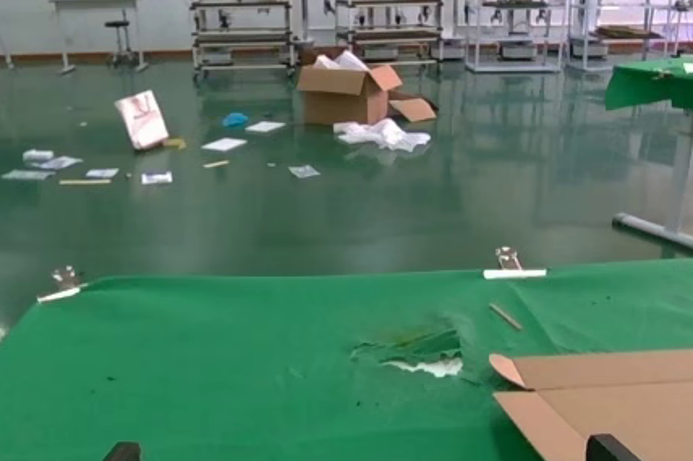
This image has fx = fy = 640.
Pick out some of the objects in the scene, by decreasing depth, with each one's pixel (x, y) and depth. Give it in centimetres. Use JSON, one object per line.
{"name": "black stool", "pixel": [123, 57], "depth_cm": 714.6}
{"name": "open brown cardboard box", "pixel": [329, 96], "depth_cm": 460.0}
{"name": "white paper bag", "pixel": [143, 117], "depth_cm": 410.9}

